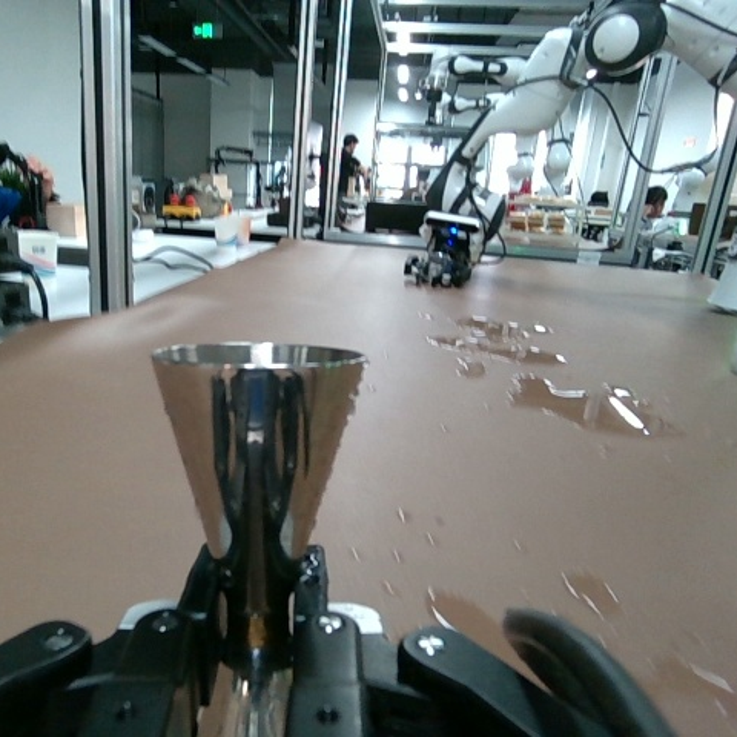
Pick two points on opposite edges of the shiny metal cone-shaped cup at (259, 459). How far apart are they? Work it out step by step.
Physical span: about 7.2 cm
Endpoints: (259, 343), (259, 673)
Span in pixels = 673 - 343 = 330 px
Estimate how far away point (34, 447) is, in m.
0.399
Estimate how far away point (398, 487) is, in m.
0.377
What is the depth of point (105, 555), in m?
0.292
